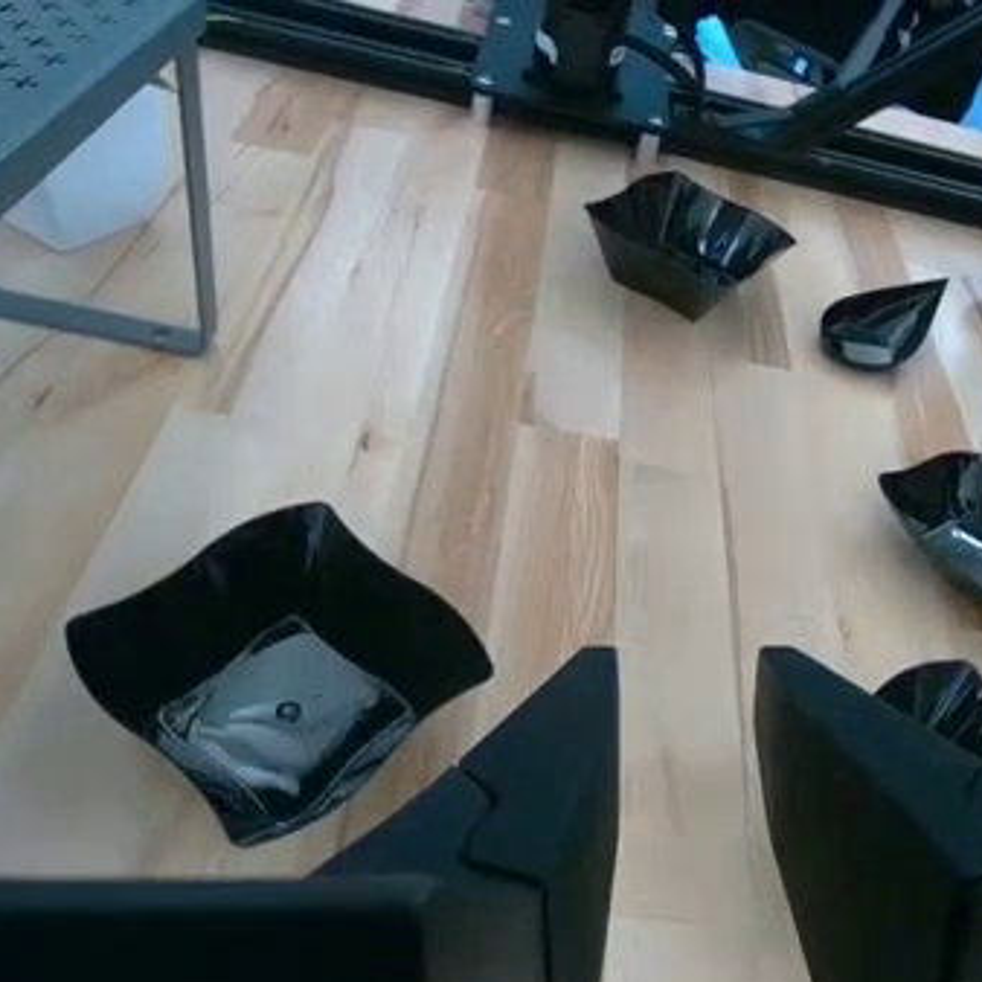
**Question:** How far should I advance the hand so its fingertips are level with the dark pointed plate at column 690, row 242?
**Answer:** 42.3 cm

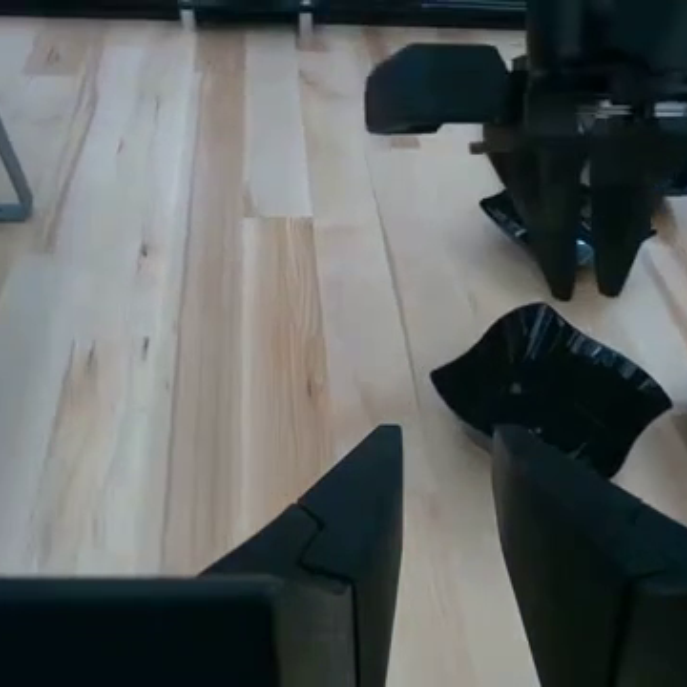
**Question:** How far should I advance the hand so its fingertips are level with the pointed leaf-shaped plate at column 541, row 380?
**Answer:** 19.6 cm

